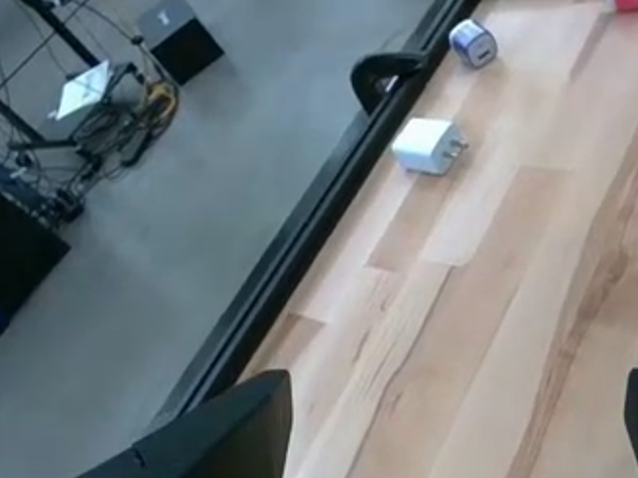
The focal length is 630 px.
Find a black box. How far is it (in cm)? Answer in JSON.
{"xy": [185, 49], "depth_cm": 308.3}
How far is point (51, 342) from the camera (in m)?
2.30
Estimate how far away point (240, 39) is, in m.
3.17
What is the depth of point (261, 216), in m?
2.20
